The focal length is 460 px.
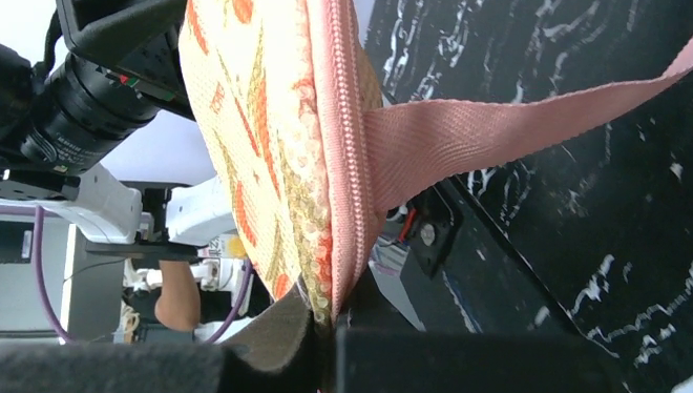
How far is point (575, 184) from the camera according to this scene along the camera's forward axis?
255 millimetres

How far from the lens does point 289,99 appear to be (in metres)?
0.09

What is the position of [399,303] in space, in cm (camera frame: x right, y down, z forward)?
(5.4, 10.9, 46.1)

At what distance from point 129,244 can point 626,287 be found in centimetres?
50.8

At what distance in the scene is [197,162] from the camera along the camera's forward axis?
728 mm

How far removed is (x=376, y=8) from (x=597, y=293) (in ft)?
1.65

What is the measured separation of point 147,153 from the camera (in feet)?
2.30

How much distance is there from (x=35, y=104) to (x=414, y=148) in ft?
0.89

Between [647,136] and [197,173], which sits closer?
[647,136]

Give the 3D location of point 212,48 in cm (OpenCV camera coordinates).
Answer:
(-4.3, -4.8, 15.0)

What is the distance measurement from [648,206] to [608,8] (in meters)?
0.11

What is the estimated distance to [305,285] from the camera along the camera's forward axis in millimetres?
102

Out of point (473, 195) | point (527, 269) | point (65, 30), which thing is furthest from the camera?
point (473, 195)

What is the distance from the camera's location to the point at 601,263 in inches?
9.17

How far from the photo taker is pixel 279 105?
0.10 metres

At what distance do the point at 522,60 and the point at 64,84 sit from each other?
29.2 cm

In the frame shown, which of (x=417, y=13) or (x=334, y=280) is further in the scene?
(x=417, y=13)

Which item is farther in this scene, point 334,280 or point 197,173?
point 197,173

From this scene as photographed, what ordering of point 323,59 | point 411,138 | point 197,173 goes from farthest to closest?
point 197,173, point 411,138, point 323,59

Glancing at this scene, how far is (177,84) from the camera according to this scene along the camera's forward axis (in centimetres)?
25.1

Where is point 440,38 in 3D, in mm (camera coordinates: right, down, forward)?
(90, -150, 434)

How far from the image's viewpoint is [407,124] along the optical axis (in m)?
0.11

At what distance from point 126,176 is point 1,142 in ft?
1.47
